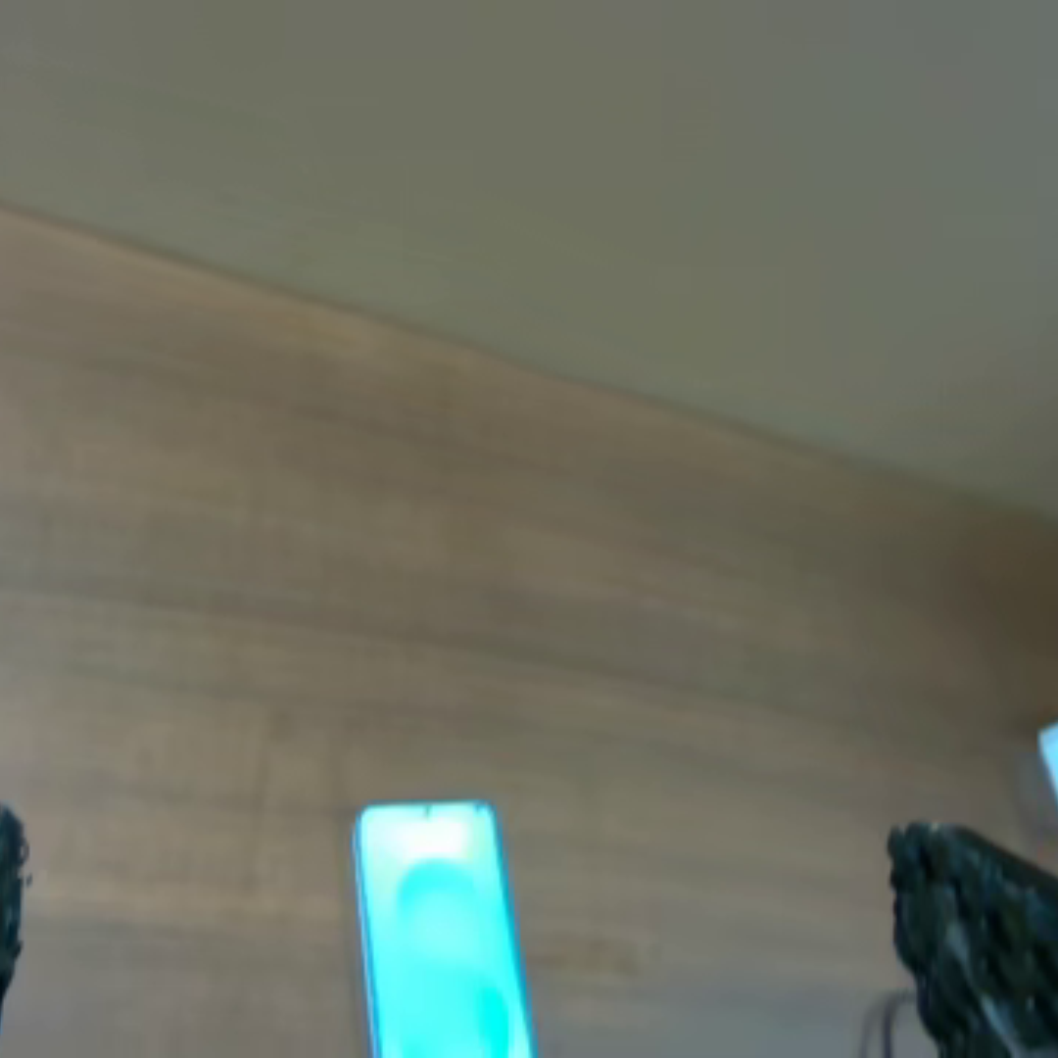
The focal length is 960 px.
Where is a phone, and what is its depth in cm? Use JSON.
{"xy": [445, 974], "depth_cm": 40.7}
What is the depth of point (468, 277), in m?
0.60
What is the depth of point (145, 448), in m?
0.50
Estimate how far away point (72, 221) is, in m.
0.57
